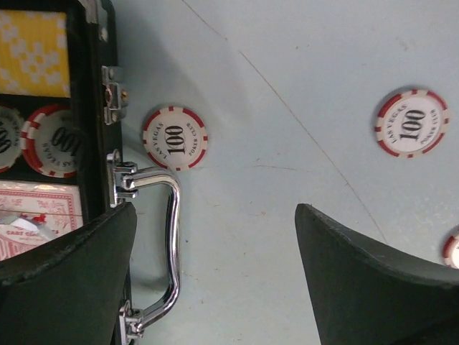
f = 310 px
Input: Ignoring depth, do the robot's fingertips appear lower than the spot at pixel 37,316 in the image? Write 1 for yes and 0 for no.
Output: 0
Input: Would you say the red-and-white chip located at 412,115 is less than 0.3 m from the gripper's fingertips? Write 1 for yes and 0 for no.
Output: 1
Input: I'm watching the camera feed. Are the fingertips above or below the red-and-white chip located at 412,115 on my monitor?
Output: below
